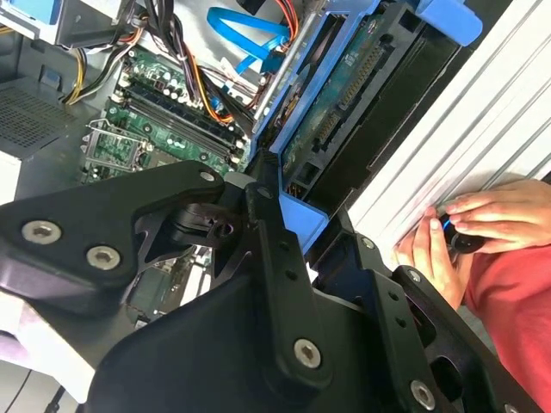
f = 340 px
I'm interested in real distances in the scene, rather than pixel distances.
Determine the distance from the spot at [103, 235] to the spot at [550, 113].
20.6 inches
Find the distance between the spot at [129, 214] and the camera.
3.1 inches
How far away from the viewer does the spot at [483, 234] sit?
16.8 inches
